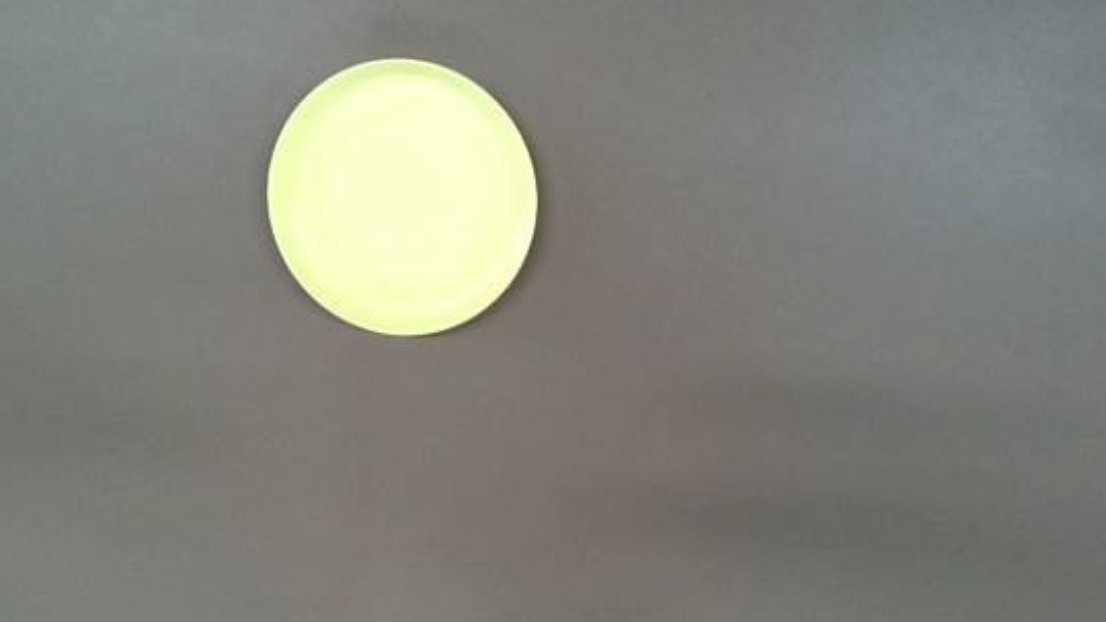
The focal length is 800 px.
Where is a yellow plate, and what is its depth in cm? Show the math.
Location: (403, 200)
Edges: (304, 99), (500, 295)
Apparent size = √((500 − 304)² + (295 − 99)²) = 277 px
True size ≈ 18.7 cm
Depth = focal length × true size ÷ apparent size = 800 × 18.7 ÷ 277 = 54.0 cm
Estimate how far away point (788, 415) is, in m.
0.60
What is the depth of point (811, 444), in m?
0.60
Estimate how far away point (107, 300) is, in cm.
58.6
